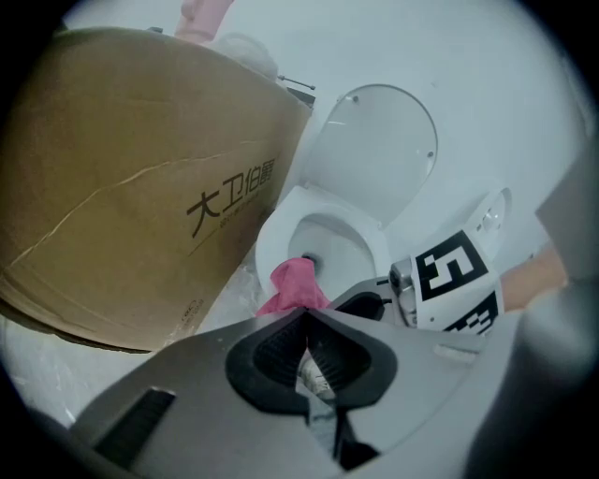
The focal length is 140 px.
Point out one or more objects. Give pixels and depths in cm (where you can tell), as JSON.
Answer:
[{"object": "cloth", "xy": [295, 285]}, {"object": "large cardboard box", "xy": [141, 188]}, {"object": "lid", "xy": [384, 151], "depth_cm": 34.5}, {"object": "toilet", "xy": [272, 246], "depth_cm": 25.4}]

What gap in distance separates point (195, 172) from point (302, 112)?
45.1cm

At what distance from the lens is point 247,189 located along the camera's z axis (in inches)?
14.00

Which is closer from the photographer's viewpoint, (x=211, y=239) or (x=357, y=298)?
(x=357, y=298)

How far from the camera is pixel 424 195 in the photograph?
1.952 ft

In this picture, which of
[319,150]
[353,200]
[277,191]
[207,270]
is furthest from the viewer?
[277,191]

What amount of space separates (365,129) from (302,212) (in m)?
0.30

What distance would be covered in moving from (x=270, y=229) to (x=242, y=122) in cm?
20.5

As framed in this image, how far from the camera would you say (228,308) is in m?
0.49

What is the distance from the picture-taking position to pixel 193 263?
0.25 metres

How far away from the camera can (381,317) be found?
124 mm

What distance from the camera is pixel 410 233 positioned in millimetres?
752

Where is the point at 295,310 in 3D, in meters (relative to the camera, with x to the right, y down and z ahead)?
(-0.004, 0.055, 0.100)

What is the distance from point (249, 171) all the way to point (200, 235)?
18.9 cm

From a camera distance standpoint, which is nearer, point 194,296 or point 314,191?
point 194,296

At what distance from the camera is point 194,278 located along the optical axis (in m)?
0.27

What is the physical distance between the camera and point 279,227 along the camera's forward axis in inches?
11.57

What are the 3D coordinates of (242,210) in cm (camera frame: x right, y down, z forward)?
(-16.8, -8.1, 38.9)
